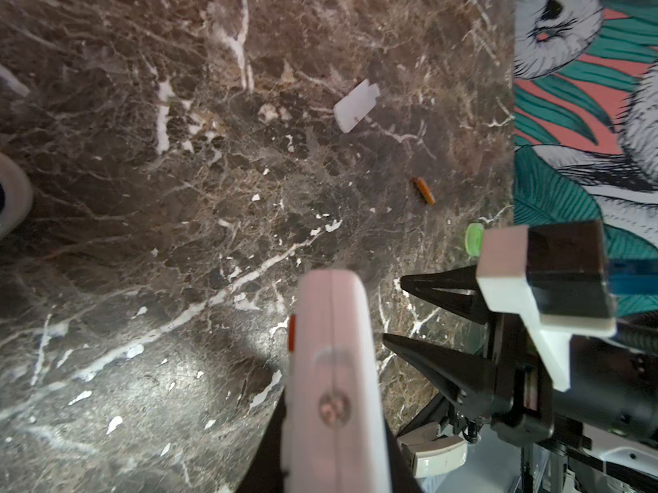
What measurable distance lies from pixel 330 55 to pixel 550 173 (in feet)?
2.038

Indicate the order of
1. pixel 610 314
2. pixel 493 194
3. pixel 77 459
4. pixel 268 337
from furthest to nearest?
pixel 493 194 > pixel 268 337 > pixel 77 459 > pixel 610 314

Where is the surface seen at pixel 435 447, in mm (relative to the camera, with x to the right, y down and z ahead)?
(125, 221, 335)

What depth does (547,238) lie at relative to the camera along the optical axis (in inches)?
4.86

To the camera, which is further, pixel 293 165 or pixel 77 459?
pixel 293 165

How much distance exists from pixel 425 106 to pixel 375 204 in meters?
0.156

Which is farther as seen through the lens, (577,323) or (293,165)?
(293,165)

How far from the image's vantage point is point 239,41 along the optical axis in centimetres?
18.2

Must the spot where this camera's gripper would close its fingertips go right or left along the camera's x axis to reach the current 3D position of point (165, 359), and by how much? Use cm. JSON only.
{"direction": "left", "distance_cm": 9.5}

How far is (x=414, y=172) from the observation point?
13.24 inches

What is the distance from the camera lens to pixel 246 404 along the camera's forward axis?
8.00 inches

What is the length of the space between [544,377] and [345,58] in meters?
0.270

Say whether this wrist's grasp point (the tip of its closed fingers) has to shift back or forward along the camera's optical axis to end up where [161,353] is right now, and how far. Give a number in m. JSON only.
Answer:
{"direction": "forward", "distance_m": 0.068}

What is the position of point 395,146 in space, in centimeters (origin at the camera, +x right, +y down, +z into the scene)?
(7.4, -10.5, 30.7)

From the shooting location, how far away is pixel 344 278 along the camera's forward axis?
7.9 cm

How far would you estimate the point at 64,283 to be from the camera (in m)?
0.133

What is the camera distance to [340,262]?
259mm

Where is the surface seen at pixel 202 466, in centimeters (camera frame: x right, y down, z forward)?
(-8.2, 13.4, 18.5)

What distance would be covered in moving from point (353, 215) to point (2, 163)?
22.3 centimetres

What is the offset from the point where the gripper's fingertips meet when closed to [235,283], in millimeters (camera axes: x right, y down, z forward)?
(-63, -25, 96)

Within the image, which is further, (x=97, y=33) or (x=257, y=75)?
(x=257, y=75)

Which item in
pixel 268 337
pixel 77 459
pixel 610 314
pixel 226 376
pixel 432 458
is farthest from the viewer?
pixel 432 458

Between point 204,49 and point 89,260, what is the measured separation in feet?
0.433

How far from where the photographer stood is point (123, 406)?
6.02 inches

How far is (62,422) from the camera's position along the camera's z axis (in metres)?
0.136

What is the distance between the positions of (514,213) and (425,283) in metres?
0.591

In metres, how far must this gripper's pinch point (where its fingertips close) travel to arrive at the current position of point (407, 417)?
0.313
